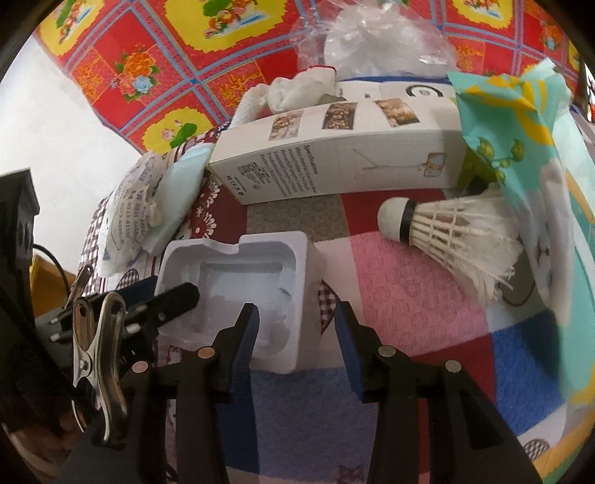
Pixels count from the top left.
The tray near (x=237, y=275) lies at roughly 155 millimetres from the camera.
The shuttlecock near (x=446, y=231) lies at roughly 95 millimetres from the camera.
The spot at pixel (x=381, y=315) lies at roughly 116 millimetres from the camera.
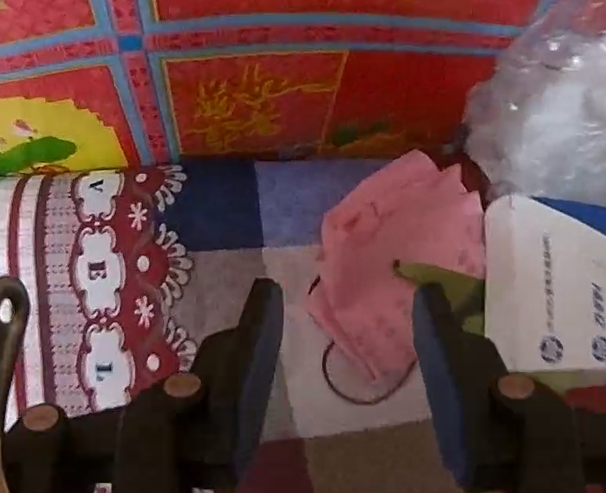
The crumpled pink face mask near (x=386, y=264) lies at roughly 172 millimetres from the camera.
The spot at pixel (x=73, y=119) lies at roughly 167 millimetres from the camera.
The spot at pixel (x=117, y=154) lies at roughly 196 millimetres from the camera.
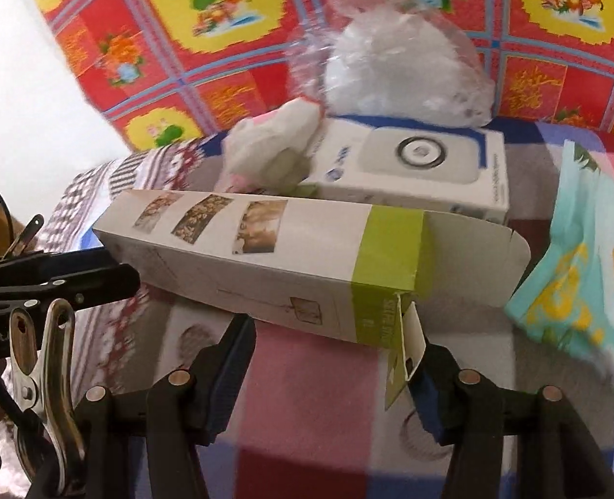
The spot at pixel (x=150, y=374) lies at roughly 179 millimetres from the camera.
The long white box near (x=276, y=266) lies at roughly 110 millimetres from the camera.
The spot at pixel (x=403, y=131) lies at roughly 185 millimetres from the camera.
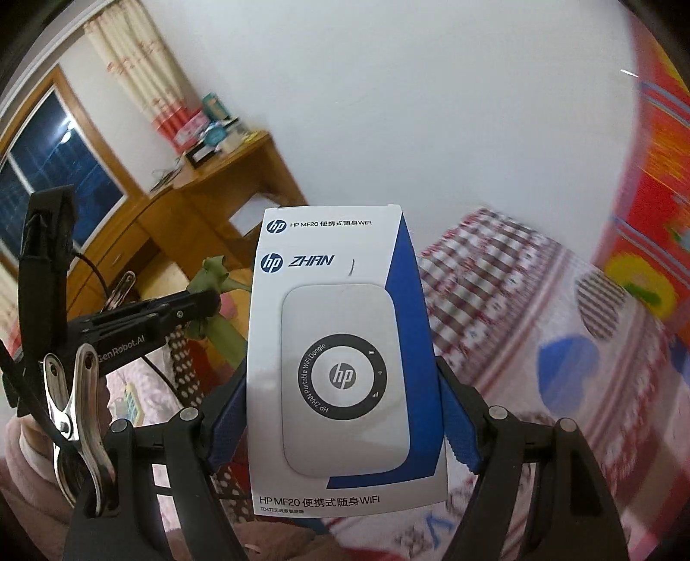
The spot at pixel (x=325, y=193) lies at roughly 835 millimetres from the camera.
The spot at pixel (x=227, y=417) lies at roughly 73 millimetres from the camera.
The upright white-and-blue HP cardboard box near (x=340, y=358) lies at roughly 95 millimetres from the camera.
